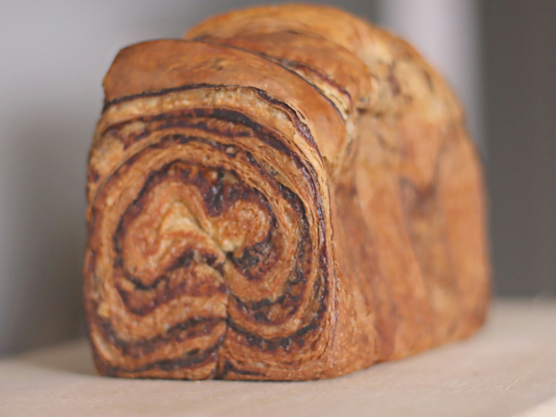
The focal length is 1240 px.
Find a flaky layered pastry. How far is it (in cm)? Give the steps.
Location: (280, 204)
Opposite edges: (90, 230), (479, 174)
Span in pixels = sqrt((479 - 90)**2 + (230 - 174)**2) = 393 px
Actual span ~ 16.5 cm
Depth = focal length * actual span / span in pixels = 1240 * 16.5 / 393 = 52.1 cm
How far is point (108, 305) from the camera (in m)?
0.524
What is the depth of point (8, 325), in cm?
61.4
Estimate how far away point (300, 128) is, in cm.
49.6
